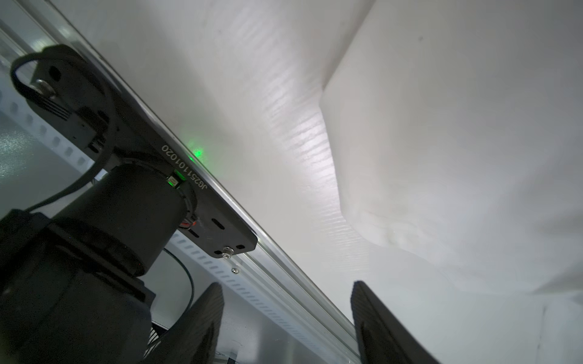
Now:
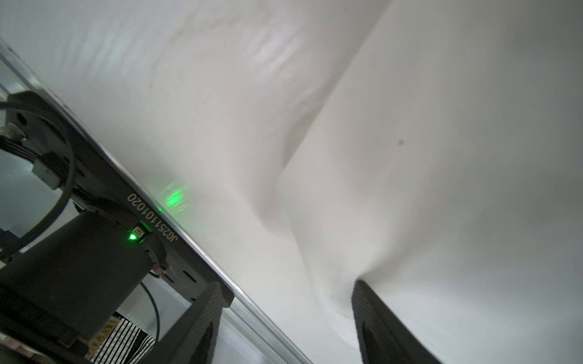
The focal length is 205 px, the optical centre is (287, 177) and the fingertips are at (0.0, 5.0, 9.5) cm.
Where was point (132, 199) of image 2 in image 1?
[165, 150]
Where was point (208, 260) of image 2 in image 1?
[235, 206]
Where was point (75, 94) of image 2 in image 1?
[118, 43]
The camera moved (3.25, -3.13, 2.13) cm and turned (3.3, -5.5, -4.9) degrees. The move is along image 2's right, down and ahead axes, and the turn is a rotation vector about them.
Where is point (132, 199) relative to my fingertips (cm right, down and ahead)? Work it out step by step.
Match in image 1: (165, 150)
Lens distortion: small
Without the rotation = (165, 150) rotated by (-3.3, 5.5, 4.9) degrees = (193, 154)
Disparity in x = 193 - 132 = 61 px
Pixels from centre = 193 - 287 = -94 px
Depth = (focal length × move right - pixels from centre × move ahead) / disparity = (205 × 3.25 - (-94) × 2.13) / 61 = (666.25 - (-200.22)) / 61 = 866.47 / 61 = 14.2 cm
Right of the camera = (x - centre x) × depth / focal length = (132 - 287) × 14.2 / 205 = -10.7 cm
Down from the camera = (y - centre y) × depth / focal length = (199 - 177) × 14.2 / 205 = 1.5 cm
Offset = (right, down, depth) - fingertips = (-10.7, 1.5, 14.2) - (0.0, 5.0, 9.5) = (-10.7, -3.5, 4.7) cm
Between the fingers? no
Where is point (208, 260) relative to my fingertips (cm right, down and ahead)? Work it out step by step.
Match in image 1: (235, 206)
Lens distortion: small
Without the rotation = (235, 206) rotated by (-3.3, 5.5, 4.9) degrees = (252, 214)
Disparity in y = 214 - 260 = -46 px
Pixels from centre = 214 - 177 = 37 px
Depth = (focal length × move down - pixels from centre × move ahead) / disparity = (205 × (-3.13) - 37 × 2.13) / (-46) = (-641.65 - 78.81) / (-46) = -720.46 / (-46) = 15.7 cm
Right of the camera ≈ -6.1 cm
Down from the camera ≈ 6.0 cm
Offset = (right, down, depth) - fingertips = (-6.1, 6.0, 15.7) - (0.0, 5.0, 9.5) = (-6.1, 1.0, 6.2) cm
Between the fingers? no
